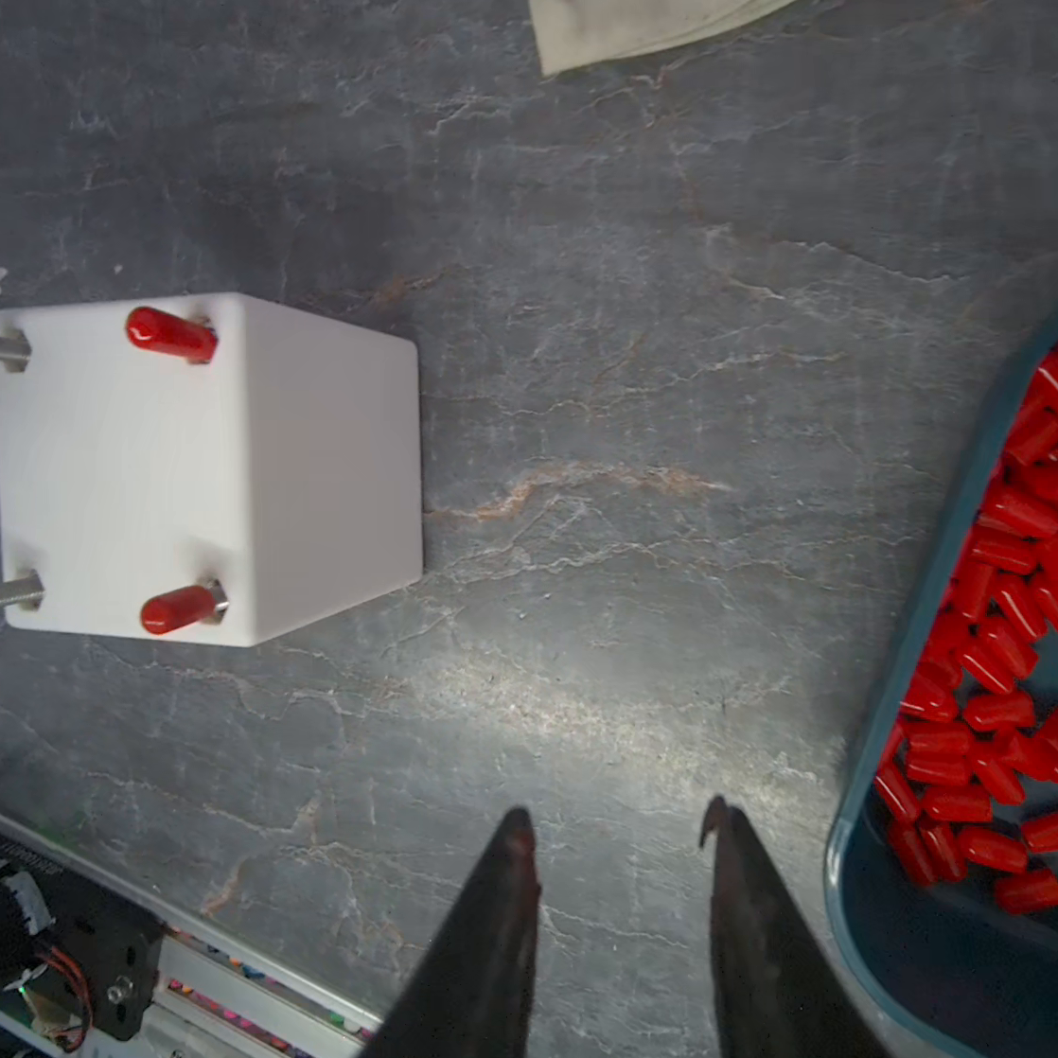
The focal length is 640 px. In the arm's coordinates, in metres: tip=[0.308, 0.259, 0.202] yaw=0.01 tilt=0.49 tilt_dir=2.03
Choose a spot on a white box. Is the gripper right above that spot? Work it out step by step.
White box: at (237, 469)
Going straight down, the gripper lands at: (716, 599)
Error right in the picture ≈ -0.146 m
Error up in the picture ≈ 0.052 m
Picture right, in the arm's axes = (cos(yaw), sin(yaw)) = (cos(0.01), sin(0.01)) = (1.000, 0.010)
Picture up, in the arm's axes = (-sin(yaw), cos(yaw)) = (-0.010, 1.000)
Move = error right × picture right + error up × picture up = -0.146 × (1.000, 0.010) + 0.052 × (-0.010, 1.000) = (-0.147, 0.051) m
Goal = tip + move = (0.308, 0.259) + (-0.147, 0.051) = (0.161, 0.310) m
Distance to move = √((-0.147)² + 0.051²) = 0.156 m
Lined up (within 0.02 m)? 0.156 ≥ 0.02, so no
